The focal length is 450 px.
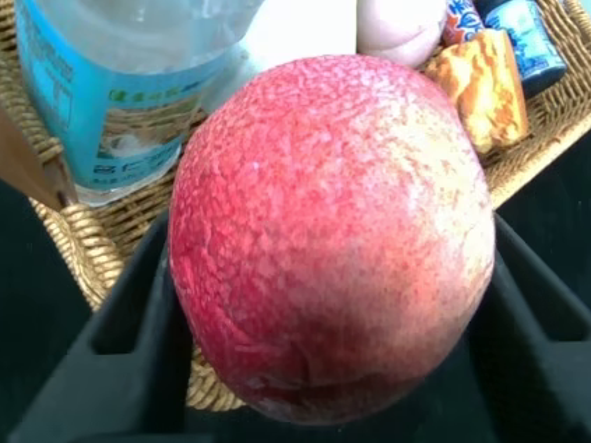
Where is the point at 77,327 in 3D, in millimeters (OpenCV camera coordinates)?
(-94, 46, 190)

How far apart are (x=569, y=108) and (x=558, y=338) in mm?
320

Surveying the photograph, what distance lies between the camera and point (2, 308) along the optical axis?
18.0 centimetres

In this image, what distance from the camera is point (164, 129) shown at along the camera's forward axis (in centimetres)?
15.3

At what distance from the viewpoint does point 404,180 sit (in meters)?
0.073

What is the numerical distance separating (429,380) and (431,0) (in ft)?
0.738

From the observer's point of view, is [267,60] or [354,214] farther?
[267,60]

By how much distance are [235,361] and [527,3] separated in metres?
0.345

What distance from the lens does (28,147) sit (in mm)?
120

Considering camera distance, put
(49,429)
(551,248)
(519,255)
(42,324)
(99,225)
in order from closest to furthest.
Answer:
1. (49,429)
2. (519,255)
3. (99,225)
4. (42,324)
5. (551,248)

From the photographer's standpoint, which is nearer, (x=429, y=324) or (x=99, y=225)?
(x=429, y=324)

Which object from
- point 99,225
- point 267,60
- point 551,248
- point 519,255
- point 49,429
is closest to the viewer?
point 49,429

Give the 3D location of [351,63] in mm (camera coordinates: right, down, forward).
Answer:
(11, -31, 88)

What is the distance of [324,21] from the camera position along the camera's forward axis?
214 mm

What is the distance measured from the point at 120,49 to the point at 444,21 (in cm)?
25.1

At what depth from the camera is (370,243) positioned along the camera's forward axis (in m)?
0.071

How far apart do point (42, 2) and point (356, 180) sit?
90 mm

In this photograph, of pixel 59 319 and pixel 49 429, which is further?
pixel 59 319

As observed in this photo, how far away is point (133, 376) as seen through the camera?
2.94 inches

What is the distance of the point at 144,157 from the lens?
0.166 m

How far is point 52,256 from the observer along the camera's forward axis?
194 mm

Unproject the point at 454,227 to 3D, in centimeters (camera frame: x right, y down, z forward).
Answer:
(2.6, 0.1, 7.5)
